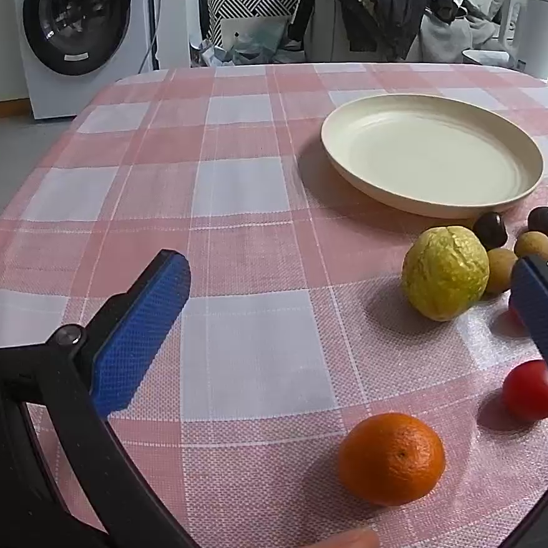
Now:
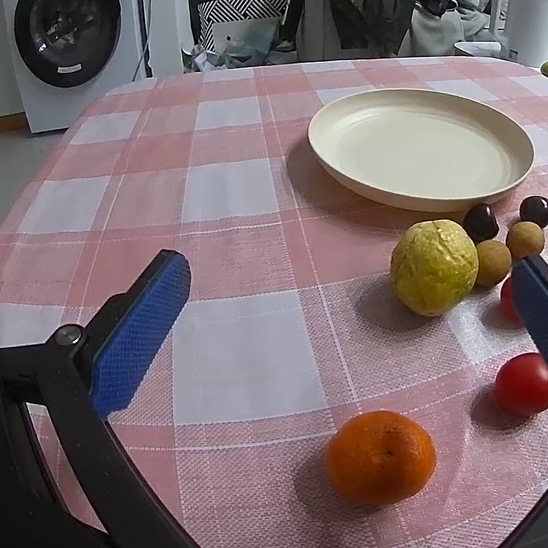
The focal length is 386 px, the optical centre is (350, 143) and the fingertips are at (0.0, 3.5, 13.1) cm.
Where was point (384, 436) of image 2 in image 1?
[398, 437]
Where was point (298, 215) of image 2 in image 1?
[309, 215]
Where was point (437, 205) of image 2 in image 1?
[448, 211]
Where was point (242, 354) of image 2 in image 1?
[252, 351]
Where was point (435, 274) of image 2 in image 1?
[449, 280]
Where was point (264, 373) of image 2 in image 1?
[274, 371]
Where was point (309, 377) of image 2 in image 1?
[319, 376]
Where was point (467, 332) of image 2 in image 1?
[476, 338]
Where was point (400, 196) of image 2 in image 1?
[412, 200]
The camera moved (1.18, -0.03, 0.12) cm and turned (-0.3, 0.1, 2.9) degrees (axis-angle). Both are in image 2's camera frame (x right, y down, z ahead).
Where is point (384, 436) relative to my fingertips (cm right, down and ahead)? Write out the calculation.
Same point in image 1: (398, 437)
Lens distortion: too large to triangulate
Depth by eye ≈ 12.7 cm
Right of the camera ≈ 1.5 cm
Down from the camera ≈ 12.3 cm
Offset = (right, down, depth) − fingertips = (1.5, 12.3, 12.7) − (0.0, 3.5, 13.1) = (1.5, 8.8, -0.4) cm
Between the fingers? no
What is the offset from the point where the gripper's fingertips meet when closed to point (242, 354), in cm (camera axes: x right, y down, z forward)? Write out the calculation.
Same point in image 1: (252, 351)
Lens distortion: too large to triangulate
Depth by eye ≈ 19.6 cm
Right of the camera ≈ -6.3 cm
Down from the camera ≈ 12.4 cm
Offset = (right, down, depth) − fingertips = (-6.3, 12.4, 19.6) − (0.0, 3.5, 13.1) = (-6.3, 8.9, 6.5) cm
Between the fingers? no
